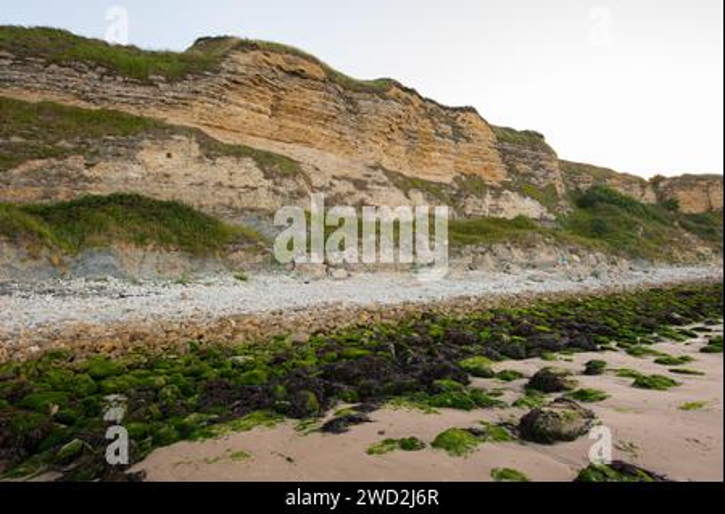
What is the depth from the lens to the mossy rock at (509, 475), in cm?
447.5
